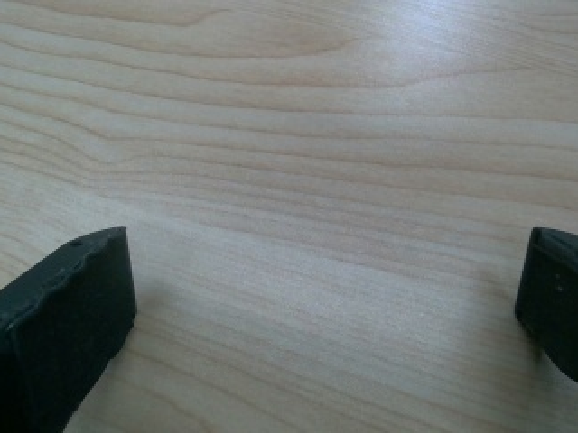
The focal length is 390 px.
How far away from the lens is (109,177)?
113 mm

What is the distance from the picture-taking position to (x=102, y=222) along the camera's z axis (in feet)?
0.350

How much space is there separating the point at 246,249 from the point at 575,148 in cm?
10.3

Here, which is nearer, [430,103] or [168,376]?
[168,376]

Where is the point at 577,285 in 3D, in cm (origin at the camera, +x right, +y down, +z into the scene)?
(5.0, 1.2, 6.8)

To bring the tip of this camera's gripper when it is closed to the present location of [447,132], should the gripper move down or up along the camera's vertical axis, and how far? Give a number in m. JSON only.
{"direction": "up", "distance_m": 0.032}

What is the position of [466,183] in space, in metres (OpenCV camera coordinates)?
(0.051, -0.010, 0.112)

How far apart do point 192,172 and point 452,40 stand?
0.102m

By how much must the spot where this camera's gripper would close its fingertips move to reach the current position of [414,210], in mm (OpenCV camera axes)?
(25, -8, -5)

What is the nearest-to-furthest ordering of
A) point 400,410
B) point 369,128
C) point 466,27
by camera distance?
point 400,410 < point 369,128 < point 466,27

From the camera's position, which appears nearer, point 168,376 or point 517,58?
point 168,376

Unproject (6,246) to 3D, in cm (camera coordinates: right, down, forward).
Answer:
(-7.5, 0.8, 10.4)

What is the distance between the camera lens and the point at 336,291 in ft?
0.320

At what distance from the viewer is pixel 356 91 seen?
12.7cm

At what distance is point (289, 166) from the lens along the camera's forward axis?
0.114 metres

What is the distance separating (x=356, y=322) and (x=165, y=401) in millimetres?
47

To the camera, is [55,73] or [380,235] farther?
[55,73]

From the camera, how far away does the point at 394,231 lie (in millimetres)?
105

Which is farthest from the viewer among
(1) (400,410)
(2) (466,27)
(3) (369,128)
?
(2) (466,27)

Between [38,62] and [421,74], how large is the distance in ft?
0.428

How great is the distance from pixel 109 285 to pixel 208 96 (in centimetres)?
7.4

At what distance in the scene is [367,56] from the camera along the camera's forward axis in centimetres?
13.4

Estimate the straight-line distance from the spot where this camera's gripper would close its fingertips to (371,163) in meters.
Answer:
0.026

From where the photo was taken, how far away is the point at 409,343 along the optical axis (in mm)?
92

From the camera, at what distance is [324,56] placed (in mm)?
134

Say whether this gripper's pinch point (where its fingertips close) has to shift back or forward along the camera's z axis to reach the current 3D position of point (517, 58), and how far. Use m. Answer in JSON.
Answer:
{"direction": "forward", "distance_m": 0.022}

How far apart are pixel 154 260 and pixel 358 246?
0.053 meters
